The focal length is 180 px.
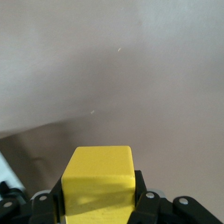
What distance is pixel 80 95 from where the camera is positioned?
16.43 inches

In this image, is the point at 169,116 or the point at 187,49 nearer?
the point at 187,49

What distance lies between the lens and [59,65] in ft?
1.297

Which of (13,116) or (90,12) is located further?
(13,116)

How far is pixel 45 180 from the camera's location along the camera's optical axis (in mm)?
529

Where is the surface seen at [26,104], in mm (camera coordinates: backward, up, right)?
(-440, 18, -208)

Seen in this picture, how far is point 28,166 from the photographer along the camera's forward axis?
1.687ft

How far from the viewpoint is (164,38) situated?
0.354m

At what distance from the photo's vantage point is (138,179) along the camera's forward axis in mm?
138

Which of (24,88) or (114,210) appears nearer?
(114,210)

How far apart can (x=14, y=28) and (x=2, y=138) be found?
284 millimetres

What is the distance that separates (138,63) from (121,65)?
0.119 feet

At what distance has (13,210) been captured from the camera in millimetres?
102

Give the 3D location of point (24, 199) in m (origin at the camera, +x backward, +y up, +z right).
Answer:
(-0.349, -0.169, -0.169)

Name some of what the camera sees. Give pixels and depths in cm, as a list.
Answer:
- block (99,179): 11.7 cm

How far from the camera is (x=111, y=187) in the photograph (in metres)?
0.120

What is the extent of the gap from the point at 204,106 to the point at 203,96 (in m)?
0.024

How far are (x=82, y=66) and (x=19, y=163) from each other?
0.338 metres
